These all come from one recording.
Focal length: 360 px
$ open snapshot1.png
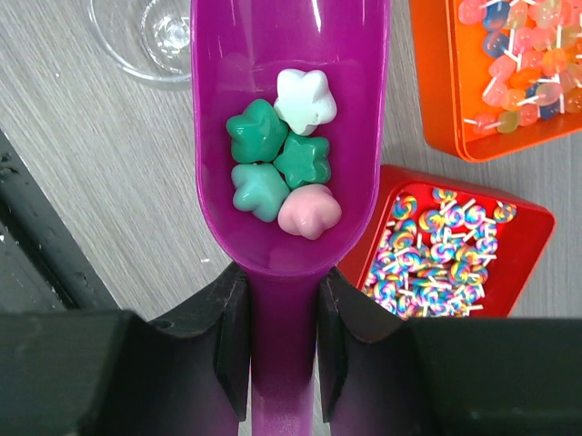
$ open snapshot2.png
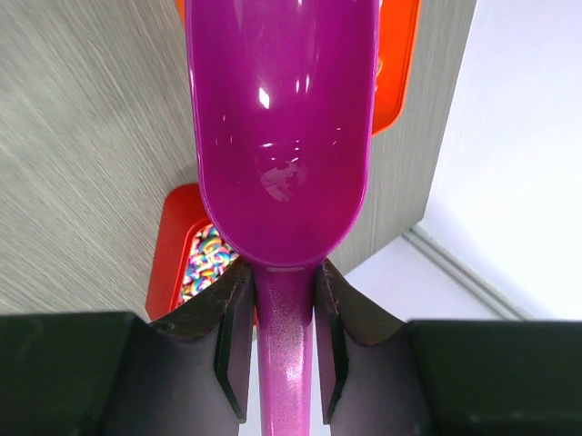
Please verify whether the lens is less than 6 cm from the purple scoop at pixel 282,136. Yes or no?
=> No.
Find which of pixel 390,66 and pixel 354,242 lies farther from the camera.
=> pixel 354,242
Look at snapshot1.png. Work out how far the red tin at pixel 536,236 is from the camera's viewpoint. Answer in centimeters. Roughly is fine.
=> 36
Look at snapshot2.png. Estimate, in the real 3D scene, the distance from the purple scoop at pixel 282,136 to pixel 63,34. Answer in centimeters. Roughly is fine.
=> 18
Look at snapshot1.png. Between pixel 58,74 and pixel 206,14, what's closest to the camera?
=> pixel 206,14
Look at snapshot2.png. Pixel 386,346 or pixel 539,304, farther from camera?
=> pixel 539,304
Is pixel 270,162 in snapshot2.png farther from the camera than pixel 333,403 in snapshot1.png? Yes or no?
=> Yes.
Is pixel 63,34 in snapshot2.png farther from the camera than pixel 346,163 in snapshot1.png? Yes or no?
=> Yes.
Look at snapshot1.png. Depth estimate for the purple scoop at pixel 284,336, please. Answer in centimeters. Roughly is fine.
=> 11
